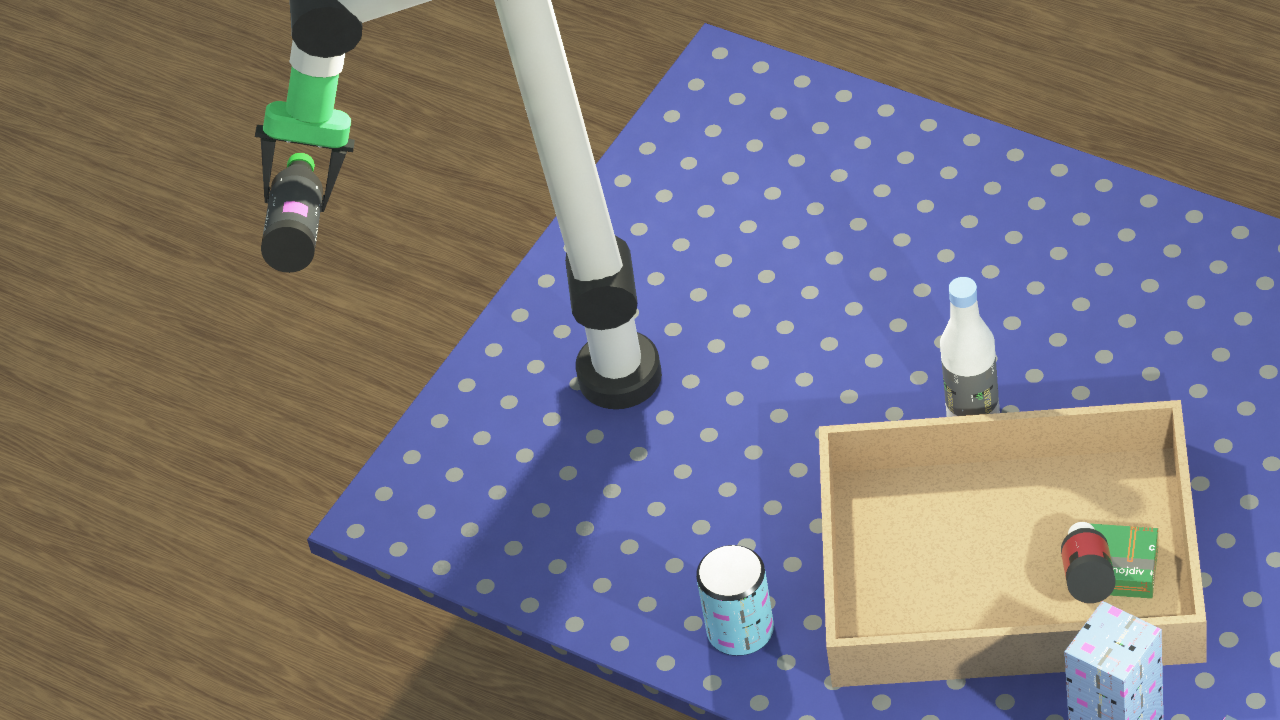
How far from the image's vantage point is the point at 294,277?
539.9 centimetres

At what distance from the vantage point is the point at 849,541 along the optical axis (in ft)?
13.465

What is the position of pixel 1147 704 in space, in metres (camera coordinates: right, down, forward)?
(0.520, 0.353, 3.795)

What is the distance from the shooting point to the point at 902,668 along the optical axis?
12.987 ft

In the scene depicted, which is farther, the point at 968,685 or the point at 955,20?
the point at 955,20

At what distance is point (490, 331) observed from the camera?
436.8 cm

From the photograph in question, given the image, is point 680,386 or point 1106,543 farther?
point 680,386

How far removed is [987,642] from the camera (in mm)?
3921

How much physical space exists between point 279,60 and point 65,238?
0.450m

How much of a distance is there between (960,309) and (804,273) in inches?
14.82

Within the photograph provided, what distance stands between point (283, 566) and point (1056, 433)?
135.7 cm

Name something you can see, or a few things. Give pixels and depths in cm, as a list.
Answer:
- can (735, 600): 394.5 cm

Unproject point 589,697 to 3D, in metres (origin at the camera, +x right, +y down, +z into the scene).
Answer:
(-0.066, 0.443, 4.861)

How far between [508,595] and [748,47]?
0.866 m

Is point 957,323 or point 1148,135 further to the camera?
point 1148,135

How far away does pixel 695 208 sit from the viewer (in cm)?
445.3

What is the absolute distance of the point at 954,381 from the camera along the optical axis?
13.466 ft

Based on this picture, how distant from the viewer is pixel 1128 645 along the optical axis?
3.727 metres
